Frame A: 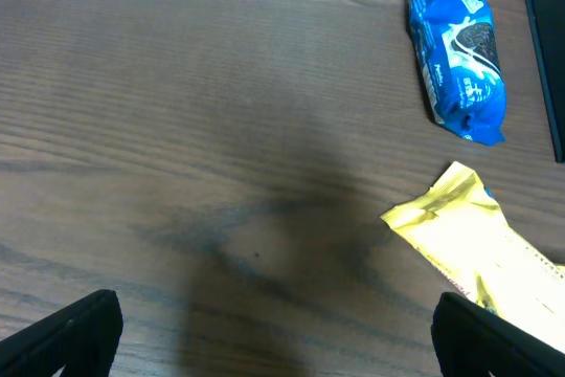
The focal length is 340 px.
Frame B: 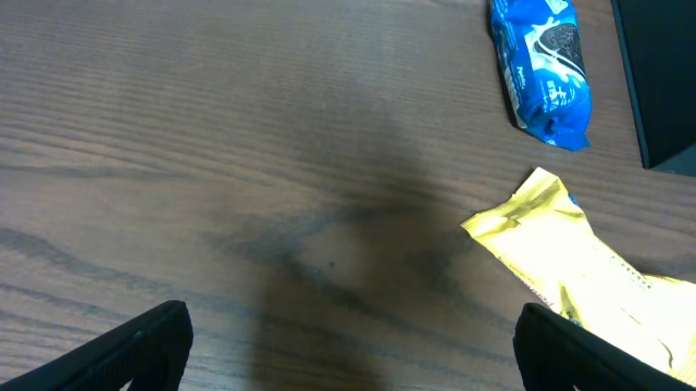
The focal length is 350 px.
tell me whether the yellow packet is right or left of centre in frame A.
right
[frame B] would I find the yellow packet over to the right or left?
right
